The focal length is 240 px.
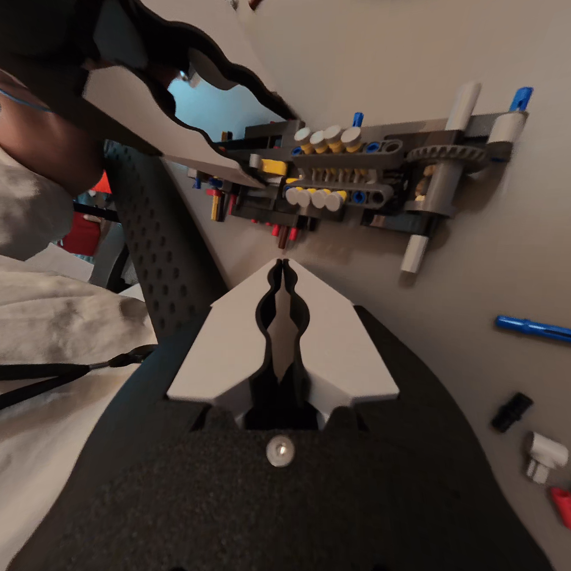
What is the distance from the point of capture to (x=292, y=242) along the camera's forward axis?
162 mm

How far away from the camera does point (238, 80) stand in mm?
141

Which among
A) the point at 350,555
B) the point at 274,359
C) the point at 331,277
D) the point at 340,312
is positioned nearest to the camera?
the point at 350,555

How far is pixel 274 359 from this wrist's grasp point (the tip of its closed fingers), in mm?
68

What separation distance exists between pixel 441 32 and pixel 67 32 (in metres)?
0.173

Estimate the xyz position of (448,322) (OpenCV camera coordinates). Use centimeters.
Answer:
(7.2, 1.6, 10.6)

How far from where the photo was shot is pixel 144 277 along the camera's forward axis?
0.838ft

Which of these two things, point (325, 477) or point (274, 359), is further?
point (274, 359)

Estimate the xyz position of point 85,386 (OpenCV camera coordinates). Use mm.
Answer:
(-195, 98, 234)

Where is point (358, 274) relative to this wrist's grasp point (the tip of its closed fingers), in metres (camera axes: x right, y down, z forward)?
(0.041, 0.009, -0.020)

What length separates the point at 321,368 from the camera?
0.071 metres

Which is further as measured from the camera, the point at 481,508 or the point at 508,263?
the point at 508,263

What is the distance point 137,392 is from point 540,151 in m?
0.161

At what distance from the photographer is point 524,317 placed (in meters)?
0.091

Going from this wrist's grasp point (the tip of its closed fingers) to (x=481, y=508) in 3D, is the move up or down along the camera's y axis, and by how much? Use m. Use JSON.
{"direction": "down", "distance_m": 0.057}

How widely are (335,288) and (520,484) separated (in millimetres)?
106

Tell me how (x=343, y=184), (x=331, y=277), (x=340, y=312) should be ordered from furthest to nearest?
(x=331, y=277) → (x=343, y=184) → (x=340, y=312)

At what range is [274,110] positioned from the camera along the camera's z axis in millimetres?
151

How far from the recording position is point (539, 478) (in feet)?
0.271

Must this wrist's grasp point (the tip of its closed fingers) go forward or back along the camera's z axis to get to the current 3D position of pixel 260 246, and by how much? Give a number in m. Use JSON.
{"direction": "forward", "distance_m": 0.028}

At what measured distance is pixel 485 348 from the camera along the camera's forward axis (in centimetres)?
9.8

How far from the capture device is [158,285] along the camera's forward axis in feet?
0.766

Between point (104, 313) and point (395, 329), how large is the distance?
31.6 centimetres

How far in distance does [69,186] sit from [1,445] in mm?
312

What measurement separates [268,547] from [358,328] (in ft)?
0.200

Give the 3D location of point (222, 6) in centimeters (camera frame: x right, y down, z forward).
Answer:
(-3.1, -13.8, 11.9)

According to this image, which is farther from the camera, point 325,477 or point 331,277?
point 331,277
